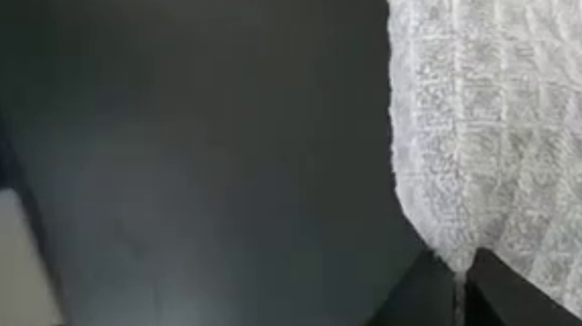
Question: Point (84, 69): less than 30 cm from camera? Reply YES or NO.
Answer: YES

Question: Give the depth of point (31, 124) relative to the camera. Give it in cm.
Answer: 23.1 cm

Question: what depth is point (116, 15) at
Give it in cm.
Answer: 19.7 cm

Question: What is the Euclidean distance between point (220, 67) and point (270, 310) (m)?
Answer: 0.071 m

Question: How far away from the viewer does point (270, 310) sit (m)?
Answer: 0.194 m

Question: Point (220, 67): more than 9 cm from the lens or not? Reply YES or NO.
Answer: YES

